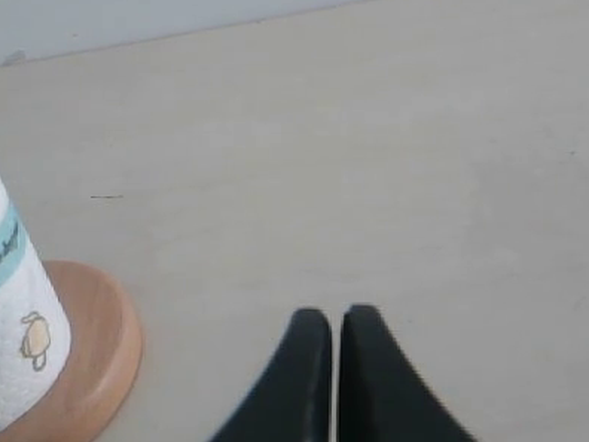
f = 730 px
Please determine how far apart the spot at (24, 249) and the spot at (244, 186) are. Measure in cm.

It comes to 18.4 cm.

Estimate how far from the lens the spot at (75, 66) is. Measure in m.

Depth: 0.660 m.

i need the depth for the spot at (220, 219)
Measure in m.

I'd say 0.442 m.

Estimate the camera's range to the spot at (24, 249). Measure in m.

The depth is 0.302 m.

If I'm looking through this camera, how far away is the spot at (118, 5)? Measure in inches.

It's roughly 25.5 in from the lens.

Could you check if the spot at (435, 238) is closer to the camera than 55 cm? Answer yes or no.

Yes

